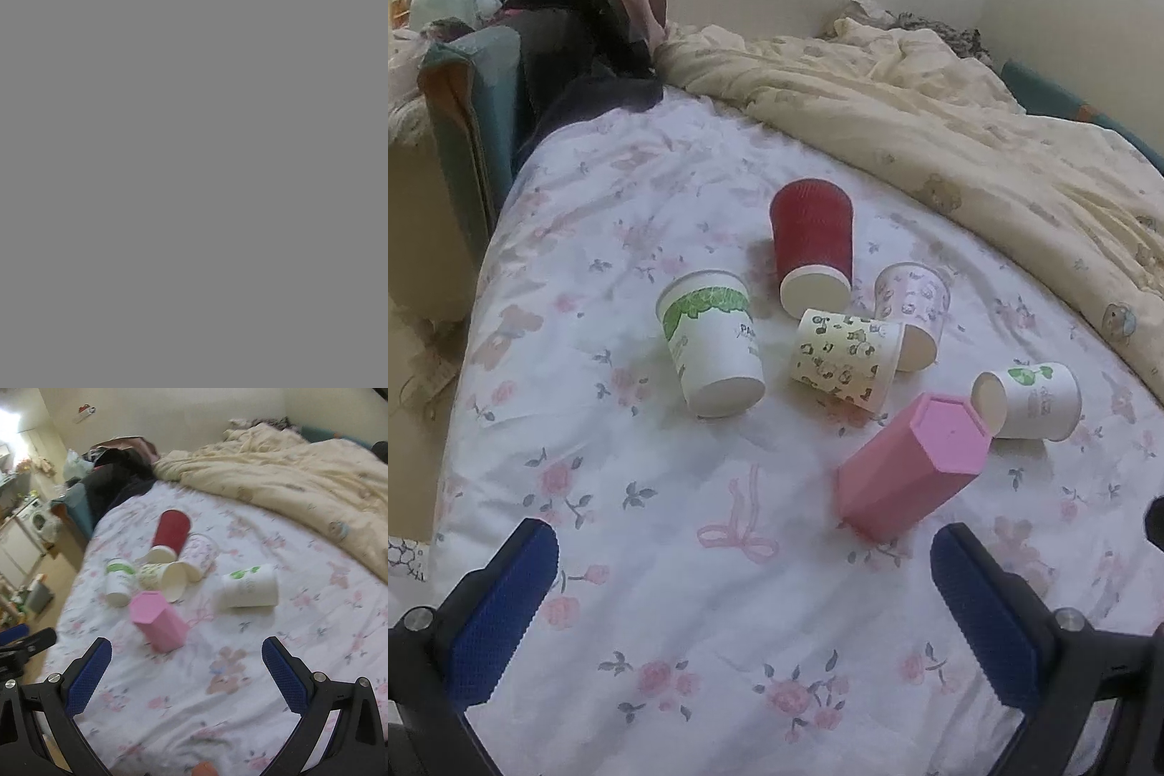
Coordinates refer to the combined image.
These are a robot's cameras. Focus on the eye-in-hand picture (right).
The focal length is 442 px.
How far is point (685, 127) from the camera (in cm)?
59.7
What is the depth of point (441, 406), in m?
0.815
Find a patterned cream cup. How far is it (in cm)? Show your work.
Location: (845, 357)
Endpoints: (795, 349), (896, 371)
Apparent size = sqrt((896 - 795)**2 + (371 - 349)**2) = 103 px
Physical size ~ 7.1 cm
Depth = focal length * physical size / apparent size = 442 * 7.1 / 103 = 30.5 cm
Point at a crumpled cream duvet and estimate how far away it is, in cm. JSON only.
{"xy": [1062, 154], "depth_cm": 64.1}
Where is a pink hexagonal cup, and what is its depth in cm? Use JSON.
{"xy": [908, 476], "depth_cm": 22.0}
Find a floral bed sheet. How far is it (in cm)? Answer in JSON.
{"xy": [713, 625], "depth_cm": 22.1}
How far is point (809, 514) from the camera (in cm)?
27.4
